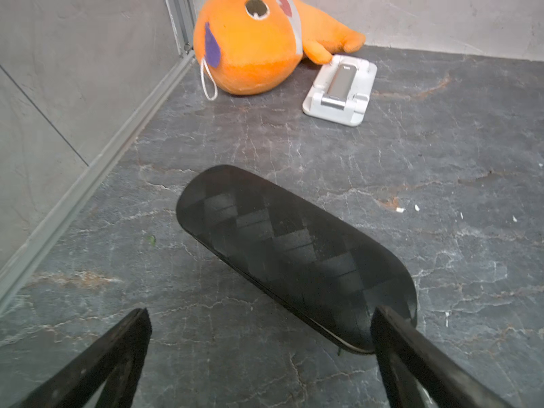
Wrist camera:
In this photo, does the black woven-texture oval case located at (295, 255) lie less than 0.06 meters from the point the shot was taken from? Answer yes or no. No
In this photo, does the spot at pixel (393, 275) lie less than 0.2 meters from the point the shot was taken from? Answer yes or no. Yes
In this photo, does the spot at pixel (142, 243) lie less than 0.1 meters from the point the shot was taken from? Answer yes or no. No
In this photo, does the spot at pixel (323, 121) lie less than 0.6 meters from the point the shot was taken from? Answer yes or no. Yes
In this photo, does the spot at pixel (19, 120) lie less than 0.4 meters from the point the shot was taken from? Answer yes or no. Yes
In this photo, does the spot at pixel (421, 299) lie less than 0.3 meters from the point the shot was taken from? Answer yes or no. Yes
